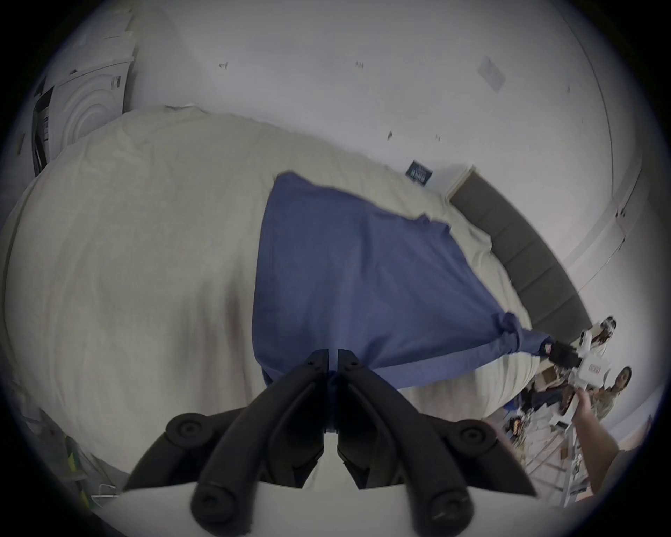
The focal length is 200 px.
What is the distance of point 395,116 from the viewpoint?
0.832 meters

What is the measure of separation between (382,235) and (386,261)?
79 mm

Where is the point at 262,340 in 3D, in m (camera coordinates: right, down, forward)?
(-0.082, 0.080, 0.205)

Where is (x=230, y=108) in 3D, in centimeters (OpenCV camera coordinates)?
(-53.8, -82.5, 69.6)

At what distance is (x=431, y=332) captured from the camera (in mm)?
320

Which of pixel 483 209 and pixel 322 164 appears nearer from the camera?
pixel 322 164

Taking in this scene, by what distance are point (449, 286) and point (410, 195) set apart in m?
0.502

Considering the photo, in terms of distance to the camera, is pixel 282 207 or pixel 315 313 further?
pixel 282 207

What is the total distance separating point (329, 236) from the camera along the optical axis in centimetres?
36.0

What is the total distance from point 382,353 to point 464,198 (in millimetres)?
1206

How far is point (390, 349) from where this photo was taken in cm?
26.7

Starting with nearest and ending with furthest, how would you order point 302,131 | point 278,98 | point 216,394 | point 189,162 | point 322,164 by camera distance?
point 216,394
point 189,162
point 322,164
point 278,98
point 302,131

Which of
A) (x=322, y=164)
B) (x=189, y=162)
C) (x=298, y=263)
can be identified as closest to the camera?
(x=298, y=263)

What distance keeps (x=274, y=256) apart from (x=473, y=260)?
71.0cm

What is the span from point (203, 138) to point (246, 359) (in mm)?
609

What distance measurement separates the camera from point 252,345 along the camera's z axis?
19.7 centimetres

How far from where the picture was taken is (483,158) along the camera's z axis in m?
0.992

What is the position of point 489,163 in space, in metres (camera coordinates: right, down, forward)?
(1.118, -0.767, 1.017)

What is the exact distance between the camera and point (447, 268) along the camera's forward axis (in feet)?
1.587

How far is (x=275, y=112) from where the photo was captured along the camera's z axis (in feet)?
2.521

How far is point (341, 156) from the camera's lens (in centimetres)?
74.5

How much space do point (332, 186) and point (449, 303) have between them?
0.408 metres

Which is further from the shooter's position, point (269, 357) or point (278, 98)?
point (278, 98)
